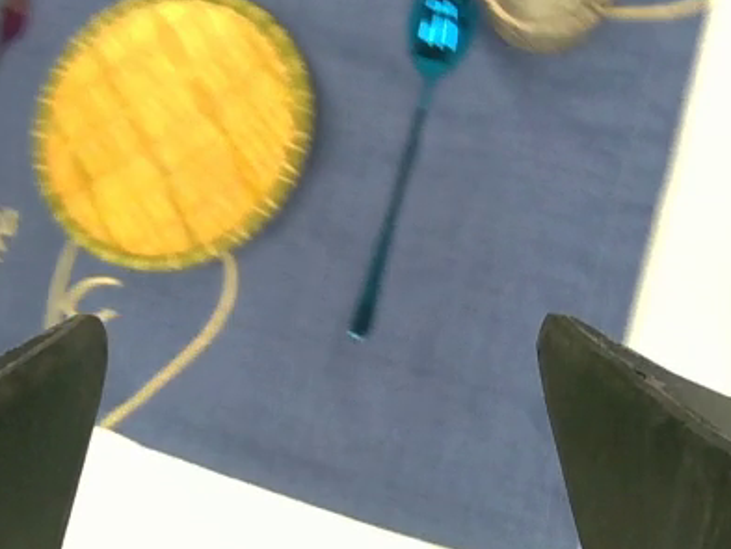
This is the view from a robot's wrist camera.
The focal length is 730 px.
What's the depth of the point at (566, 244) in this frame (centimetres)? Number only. 39.6
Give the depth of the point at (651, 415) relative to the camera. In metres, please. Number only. 0.102
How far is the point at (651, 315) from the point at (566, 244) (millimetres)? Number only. 57
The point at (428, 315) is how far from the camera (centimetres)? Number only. 40.6
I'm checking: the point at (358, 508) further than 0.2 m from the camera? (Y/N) Y
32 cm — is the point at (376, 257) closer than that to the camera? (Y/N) N
